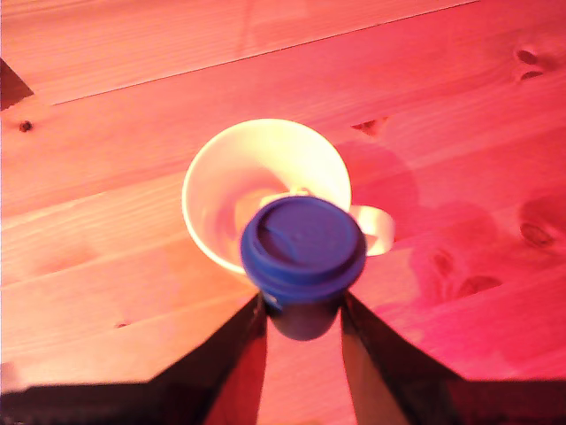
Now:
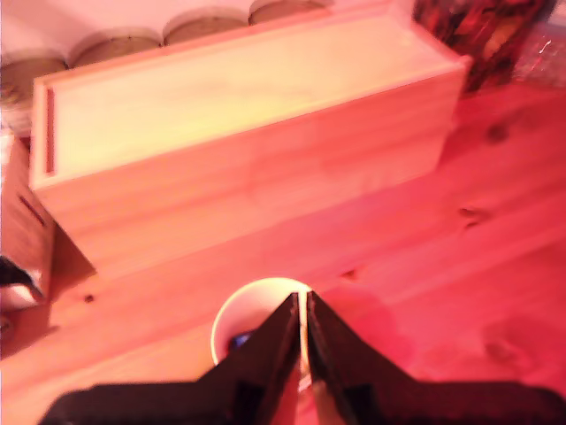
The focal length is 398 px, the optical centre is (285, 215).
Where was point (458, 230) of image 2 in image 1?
[514, 80]
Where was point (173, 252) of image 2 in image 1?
[136, 74]
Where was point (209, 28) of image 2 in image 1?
out of view
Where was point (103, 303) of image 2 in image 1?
[44, 133]
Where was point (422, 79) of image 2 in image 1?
out of view
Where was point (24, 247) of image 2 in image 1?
out of view
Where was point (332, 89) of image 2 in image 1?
out of view
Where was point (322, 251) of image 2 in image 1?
[335, 93]
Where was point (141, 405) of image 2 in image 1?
on the gripper
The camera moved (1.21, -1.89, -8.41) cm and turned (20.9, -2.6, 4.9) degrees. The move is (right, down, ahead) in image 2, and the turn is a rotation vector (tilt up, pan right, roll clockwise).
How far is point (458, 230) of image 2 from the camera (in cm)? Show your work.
Same point in image 1: (514, 80)
Lens distortion: small
With the camera's turn undone = (514, 80) rotated by (-20.9, 2.6, -4.9) degrees = (518, 210)
Parallax in x = 518 - 458 = 60 px
Pixels from centre = 518 - 285 = 233 px
Depth = (focal length * move right - pixels from centre * move ahead) / parallax = (398 * 1.21 - 233 * (-8.41)) / 60 = (481.58 - (-1959.53)) / 60 = 2441.11 / 60 = 40.7 cm
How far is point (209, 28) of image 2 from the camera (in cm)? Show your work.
Same point in image 1: out of view, so can't triangulate
Depth by eye ~ 51.0 cm
